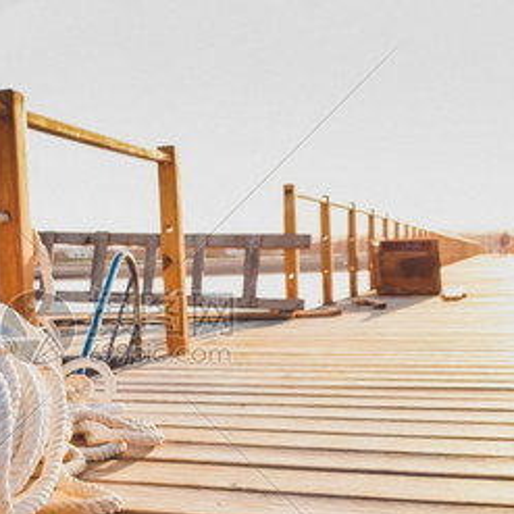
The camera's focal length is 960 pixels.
From the viewpoint of this photo, the wooden railing post near (13,204) is 10.8 ft away.
The 3D distance between the wooden railing post near (13,204) and pixel (90,502) comes to 4.0 ft.
The estimated depth of pixel (90,502) from the camera is 8.1 ft.
